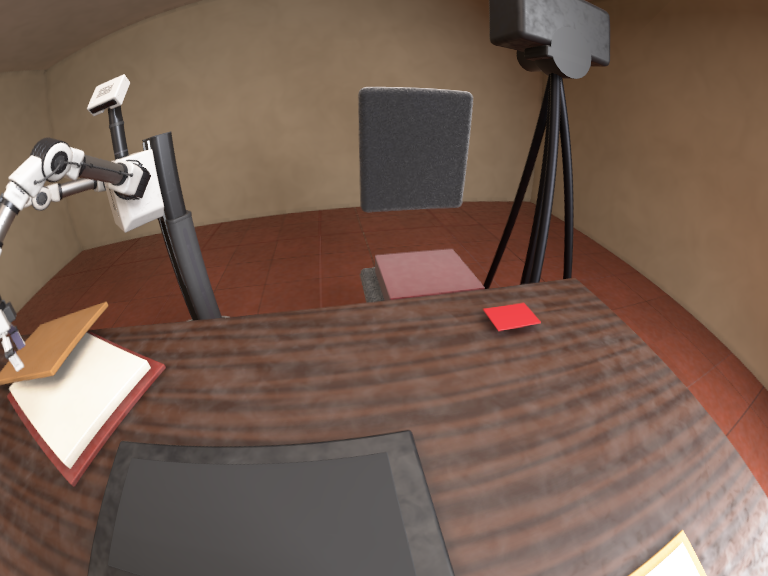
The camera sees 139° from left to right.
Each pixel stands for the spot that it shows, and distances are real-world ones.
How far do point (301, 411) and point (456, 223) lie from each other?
10.673 feet

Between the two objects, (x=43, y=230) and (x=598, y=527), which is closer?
(x=598, y=527)

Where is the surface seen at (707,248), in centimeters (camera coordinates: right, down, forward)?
(278.9, -34.1, 168.1)

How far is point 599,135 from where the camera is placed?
274.7 cm

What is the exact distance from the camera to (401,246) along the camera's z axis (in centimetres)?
296.1

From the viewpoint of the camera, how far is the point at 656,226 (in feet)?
7.376

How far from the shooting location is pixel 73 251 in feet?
10.358

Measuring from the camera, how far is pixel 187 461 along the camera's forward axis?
1.357ft

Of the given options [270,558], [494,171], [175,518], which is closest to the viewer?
[270,558]

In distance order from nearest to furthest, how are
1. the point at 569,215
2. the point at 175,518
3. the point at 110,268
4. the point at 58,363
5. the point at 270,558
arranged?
the point at 270,558
the point at 175,518
the point at 58,363
the point at 569,215
the point at 110,268

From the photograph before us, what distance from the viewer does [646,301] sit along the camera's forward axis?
83.12 inches

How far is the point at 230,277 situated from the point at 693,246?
415.5 centimetres

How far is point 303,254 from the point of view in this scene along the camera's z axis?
2.849 meters

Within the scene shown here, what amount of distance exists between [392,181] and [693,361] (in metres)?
2.422

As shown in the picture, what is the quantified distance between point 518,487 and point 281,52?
413.2cm

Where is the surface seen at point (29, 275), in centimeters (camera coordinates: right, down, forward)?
(-459.0, -16.2, 220.7)

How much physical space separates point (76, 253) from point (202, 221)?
241.8 centimetres

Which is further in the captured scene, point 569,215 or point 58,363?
point 569,215

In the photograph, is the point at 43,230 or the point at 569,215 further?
the point at 43,230

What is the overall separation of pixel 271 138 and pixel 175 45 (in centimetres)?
186.6

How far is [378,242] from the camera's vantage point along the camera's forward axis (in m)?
3.045

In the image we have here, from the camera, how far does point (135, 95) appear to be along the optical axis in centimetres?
257.9

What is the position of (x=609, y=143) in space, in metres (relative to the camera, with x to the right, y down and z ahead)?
(2.512, -1.610, 2.633)
